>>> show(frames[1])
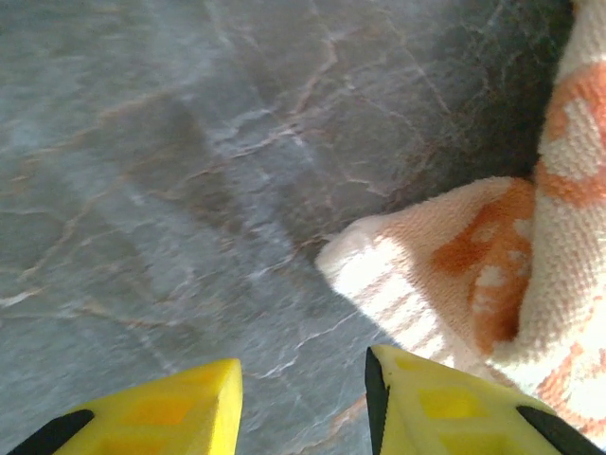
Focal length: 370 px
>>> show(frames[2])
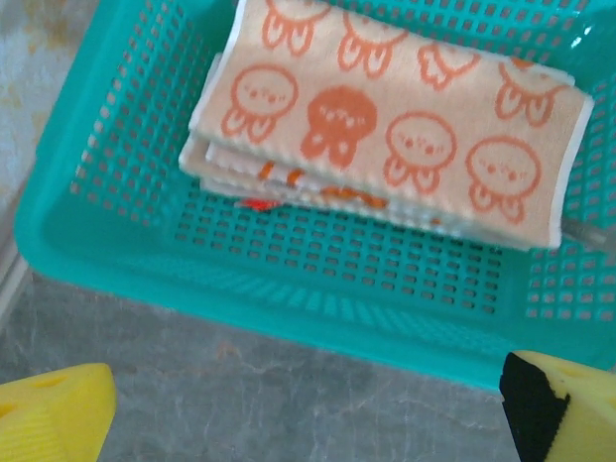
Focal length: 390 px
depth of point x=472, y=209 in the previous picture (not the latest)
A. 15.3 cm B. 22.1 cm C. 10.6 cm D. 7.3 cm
C. 10.6 cm
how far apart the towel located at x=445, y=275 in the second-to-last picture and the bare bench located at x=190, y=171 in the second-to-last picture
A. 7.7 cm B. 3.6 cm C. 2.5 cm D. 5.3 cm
A. 7.7 cm
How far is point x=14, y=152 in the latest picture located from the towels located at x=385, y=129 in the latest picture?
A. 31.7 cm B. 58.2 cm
A. 31.7 cm
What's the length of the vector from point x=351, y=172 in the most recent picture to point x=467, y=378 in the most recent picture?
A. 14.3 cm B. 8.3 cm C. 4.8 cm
A. 14.3 cm
